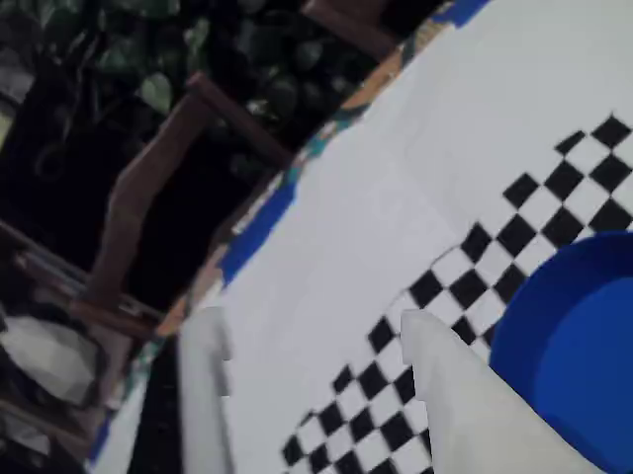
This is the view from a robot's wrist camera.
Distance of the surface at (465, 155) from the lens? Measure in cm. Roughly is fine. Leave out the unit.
33
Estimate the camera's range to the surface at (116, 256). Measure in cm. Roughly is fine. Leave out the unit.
66
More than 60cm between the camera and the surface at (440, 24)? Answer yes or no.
No
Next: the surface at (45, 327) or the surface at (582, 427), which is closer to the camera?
surface at (582, 427)
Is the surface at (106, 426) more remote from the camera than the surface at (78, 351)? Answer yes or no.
No
